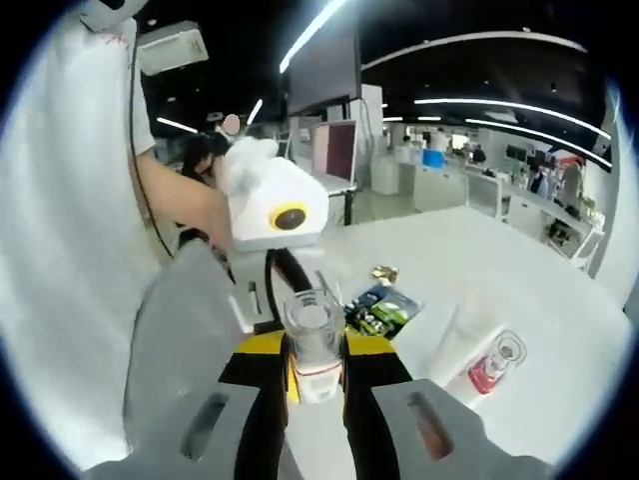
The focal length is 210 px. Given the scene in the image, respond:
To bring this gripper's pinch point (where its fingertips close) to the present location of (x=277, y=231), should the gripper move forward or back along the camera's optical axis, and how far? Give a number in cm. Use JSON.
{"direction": "forward", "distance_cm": 2.5}

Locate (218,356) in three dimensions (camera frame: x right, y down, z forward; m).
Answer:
(-0.148, 0.175, 0.261)

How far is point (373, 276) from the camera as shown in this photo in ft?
1.603

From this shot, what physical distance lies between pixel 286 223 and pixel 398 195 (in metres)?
4.025

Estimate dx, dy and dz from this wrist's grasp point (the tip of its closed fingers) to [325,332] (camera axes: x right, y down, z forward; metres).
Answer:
(-0.007, -0.013, -0.036)

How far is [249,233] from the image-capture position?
5.82 inches

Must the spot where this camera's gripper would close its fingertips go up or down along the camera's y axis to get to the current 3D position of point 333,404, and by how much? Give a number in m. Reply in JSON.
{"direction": "down", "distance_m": 0.166}

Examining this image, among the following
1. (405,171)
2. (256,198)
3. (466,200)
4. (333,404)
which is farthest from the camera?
(405,171)

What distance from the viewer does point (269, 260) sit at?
175 millimetres

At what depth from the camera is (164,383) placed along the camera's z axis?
0.154m

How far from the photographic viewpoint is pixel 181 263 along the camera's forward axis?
280 millimetres

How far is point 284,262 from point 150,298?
0.193m

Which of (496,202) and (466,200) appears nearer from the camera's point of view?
(496,202)

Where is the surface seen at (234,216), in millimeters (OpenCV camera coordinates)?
(-60, -18, 145)

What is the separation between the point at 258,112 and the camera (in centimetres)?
400.0

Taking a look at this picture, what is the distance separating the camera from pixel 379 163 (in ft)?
11.983

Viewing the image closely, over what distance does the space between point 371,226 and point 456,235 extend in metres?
0.338

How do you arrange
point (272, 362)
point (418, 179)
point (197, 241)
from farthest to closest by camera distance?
point (418, 179)
point (197, 241)
point (272, 362)

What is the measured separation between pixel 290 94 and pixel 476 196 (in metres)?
1.880

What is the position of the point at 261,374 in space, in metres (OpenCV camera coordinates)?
(-0.021, 0.051, 0.067)

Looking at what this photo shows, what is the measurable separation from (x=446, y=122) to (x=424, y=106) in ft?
2.474

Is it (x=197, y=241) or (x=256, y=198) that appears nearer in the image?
(x=256, y=198)

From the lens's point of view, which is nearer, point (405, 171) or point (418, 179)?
point (418, 179)

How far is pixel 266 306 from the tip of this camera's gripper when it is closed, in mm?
57

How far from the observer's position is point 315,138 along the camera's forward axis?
2.982ft

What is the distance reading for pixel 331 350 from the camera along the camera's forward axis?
9.8 centimetres

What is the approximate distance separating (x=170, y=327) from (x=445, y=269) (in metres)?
0.606
